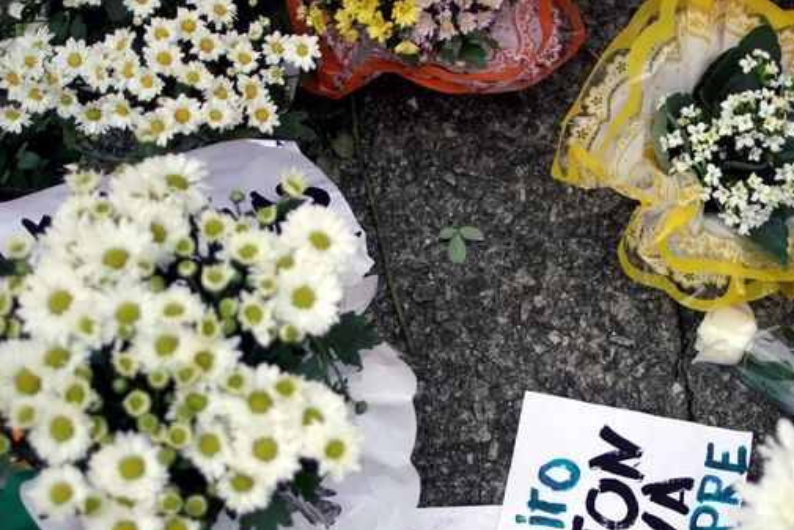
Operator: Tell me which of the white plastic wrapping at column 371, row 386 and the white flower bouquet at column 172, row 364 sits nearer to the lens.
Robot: The white flower bouquet
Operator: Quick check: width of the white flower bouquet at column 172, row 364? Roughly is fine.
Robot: 11 in
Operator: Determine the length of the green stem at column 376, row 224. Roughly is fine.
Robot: 10 in
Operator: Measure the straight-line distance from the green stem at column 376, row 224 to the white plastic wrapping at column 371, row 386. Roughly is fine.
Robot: 10 in
